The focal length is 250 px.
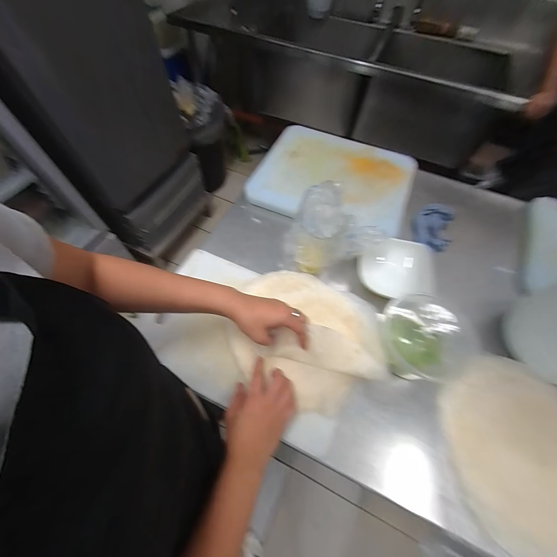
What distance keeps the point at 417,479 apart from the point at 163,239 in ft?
4.526

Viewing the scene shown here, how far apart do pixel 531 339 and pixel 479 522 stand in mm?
320

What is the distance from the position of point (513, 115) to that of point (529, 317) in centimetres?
113.4

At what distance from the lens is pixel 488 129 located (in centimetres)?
119.3

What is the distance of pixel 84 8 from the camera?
33.35 inches

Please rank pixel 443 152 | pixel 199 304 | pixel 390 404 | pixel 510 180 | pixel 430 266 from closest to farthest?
pixel 199 304
pixel 390 404
pixel 430 266
pixel 510 180
pixel 443 152

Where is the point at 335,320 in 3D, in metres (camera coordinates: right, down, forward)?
(0.109, 0.081, 0.480)

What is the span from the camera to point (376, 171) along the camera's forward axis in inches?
27.40

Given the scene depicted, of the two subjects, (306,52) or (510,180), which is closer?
(510,180)

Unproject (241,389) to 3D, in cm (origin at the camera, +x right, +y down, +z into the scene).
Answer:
(-6.1, 18.4, 41.7)

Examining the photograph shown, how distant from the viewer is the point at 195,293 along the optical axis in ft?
1.199

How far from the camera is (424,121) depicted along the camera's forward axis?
4.108ft

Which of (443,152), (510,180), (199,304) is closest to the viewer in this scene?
(199,304)

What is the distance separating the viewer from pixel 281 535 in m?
0.924

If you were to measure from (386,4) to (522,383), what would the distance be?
177.1 centimetres

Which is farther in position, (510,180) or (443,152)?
(443,152)

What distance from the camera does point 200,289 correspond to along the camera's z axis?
373mm

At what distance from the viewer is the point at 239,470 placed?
312 mm

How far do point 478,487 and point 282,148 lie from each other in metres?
0.811

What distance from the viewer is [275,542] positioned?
2.999 ft

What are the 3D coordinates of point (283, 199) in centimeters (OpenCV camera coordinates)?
(1.3, -20.4, 64.9)

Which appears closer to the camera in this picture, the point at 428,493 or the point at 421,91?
the point at 428,493

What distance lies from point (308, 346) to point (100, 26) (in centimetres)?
131.9
